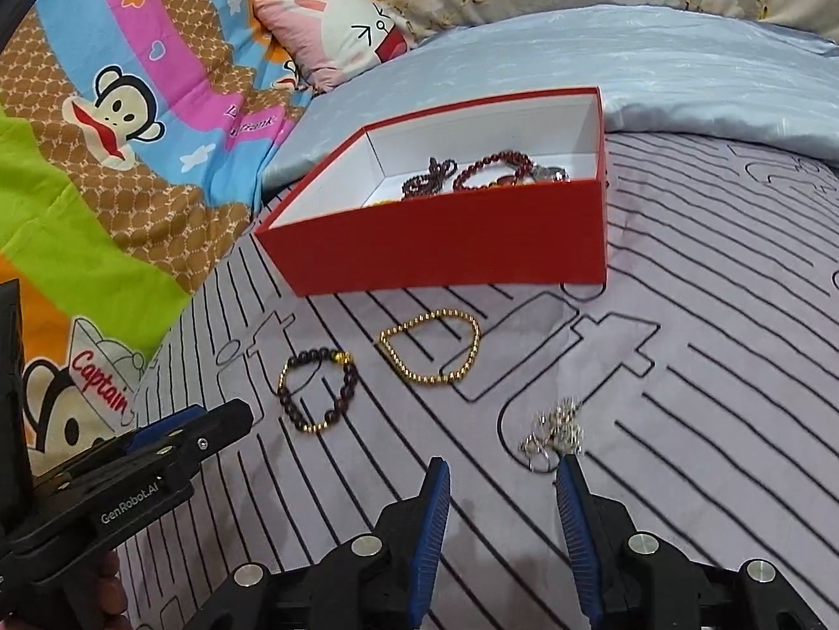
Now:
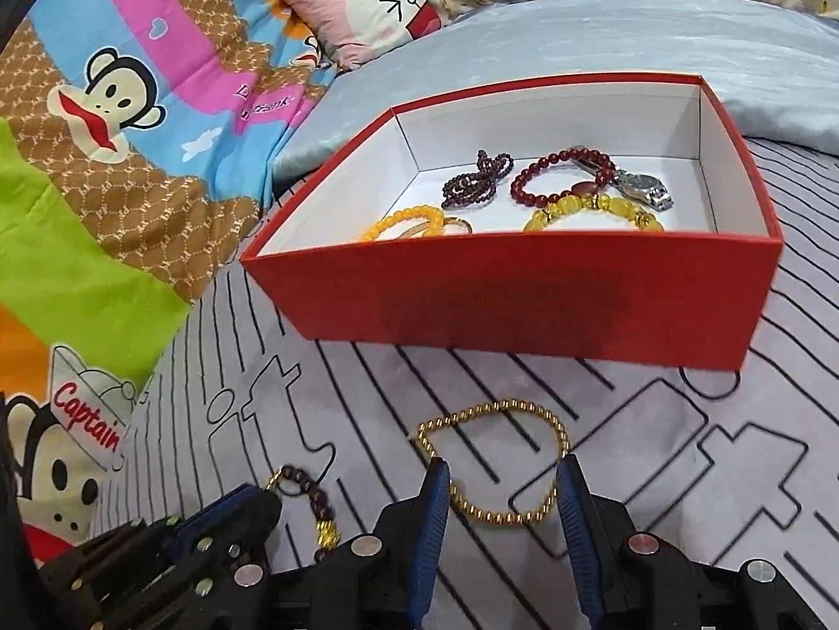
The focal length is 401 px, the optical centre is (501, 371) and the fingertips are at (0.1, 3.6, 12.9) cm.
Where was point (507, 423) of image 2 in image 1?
[440, 325]
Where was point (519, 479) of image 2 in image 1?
[447, 357]
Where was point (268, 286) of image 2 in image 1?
[273, 254]
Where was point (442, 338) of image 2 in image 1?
[399, 283]
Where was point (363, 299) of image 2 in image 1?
[343, 255]
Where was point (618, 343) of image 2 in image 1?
[517, 272]
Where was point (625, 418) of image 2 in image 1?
[519, 315]
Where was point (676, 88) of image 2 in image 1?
[579, 99]
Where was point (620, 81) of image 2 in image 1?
[537, 97]
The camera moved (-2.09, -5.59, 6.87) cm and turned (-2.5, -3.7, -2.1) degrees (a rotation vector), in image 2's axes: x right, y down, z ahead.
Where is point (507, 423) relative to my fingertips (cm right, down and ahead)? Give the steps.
In image 1: (440, 325)
Lens distortion: small
With the camera's turn undone = (440, 325) rotated by (2.5, 3.7, 2.1) degrees = (468, 306)
Parallax in y = 306 − 423 = -117 px
Pixels from centre = 306 − 371 = -65 px
Depth = (focal length × move down − pixels from centre × move ahead) ÷ parallax = (401 × (-5.59) − (-65) × 6.87) ÷ (-117) = (-2241.59 − (-446.55)) ÷ (-117) = -1795.04 ÷ (-117) = 15.3 cm
Right of the camera = (x − centre x) × depth ÷ focal length = (507 − 501) × 15.3 ÷ 401 = 0.2 cm
Down from the camera = (y − centre y) × depth ÷ focal length = (423 − 371) × 15.3 ÷ 401 = 2.0 cm
Offset = (right, down, depth) − fingertips = (0.2, 2.0, 15.3) − (0.1, 3.6, 12.9) = (0.1, -1.6, 2.4) cm
Between the fingers? no
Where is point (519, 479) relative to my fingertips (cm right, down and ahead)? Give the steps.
In image 1: (447, 357)
Lens distortion: small
With the camera's turn undone = (447, 357) rotated by (2.5, 3.7, 2.1) degrees = (474, 338)
Parallax in y = 338 − 479 = -141 px
Pixels from centre = 338 − 371 = -33 px
Depth = (focal length × move down − pixels from centre × move ahead) ÷ parallax = (401 × (-5.59) − (-33) × 6.87) ÷ (-141) = (-2241.59 − (-226.71)) ÷ (-141) = -2014.88 ÷ (-141) = 14.3 cm
Right of the camera ≈ 0.7 cm
Down from the camera ≈ 4.0 cm
Offset = (right, down, depth) − fingertips = (0.7, 4.0, 14.3) − (0.1, 3.6, 12.9) = (0.6, 0.4, 1.4) cm
Between the fingers? maybe
